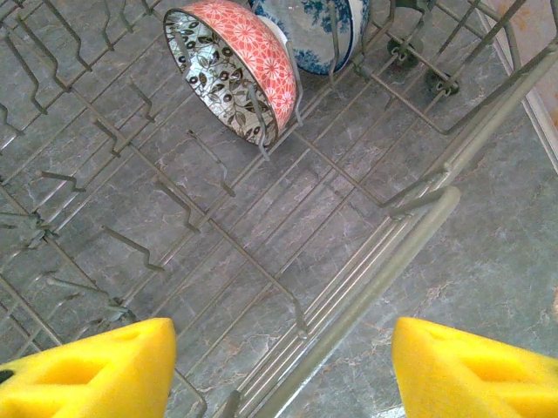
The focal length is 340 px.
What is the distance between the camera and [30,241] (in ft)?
1.090

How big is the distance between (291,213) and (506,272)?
205mm

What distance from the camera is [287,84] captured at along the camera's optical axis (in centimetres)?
23.4

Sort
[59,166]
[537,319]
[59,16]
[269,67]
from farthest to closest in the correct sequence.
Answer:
[59,16], [59,166], [537,319], [269,67]

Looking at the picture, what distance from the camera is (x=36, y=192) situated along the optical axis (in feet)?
1.120

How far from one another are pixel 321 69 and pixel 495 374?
28.6 cm

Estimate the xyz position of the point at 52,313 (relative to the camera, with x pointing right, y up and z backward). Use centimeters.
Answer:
(-21.6, -10.1, -31.7)

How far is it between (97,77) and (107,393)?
38.4cm

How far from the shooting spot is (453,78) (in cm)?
30.3

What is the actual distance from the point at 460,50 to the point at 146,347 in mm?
398

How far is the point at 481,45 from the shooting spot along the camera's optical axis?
0.272 m

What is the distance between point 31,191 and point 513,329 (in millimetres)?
478

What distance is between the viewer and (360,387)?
11.71 inches

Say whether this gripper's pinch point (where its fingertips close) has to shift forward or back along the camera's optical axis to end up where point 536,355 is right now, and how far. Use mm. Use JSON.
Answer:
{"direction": "back", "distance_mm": 24}

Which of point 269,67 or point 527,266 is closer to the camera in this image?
point 269,67

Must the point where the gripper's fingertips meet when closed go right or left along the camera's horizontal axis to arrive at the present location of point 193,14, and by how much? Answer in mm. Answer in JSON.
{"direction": "left", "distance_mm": 55}

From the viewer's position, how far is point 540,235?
31.4cm

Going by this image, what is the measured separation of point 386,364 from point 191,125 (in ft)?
0.962

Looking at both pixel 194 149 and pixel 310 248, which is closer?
pixel 310 248

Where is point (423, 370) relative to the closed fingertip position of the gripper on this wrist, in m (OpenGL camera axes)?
(0.031, -0.001, 0.019)

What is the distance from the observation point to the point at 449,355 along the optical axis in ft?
0.226

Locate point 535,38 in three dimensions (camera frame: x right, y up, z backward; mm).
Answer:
(279, 184, -372)

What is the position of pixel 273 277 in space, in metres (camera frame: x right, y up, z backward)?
(-0.008, -0.066, -0.315)

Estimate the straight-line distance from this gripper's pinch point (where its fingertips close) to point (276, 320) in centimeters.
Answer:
22.8

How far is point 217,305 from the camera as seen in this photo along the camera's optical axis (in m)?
0.315

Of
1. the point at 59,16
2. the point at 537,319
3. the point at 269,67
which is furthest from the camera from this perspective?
the point at 59,16

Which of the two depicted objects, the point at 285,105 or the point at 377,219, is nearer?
the point at 285,105
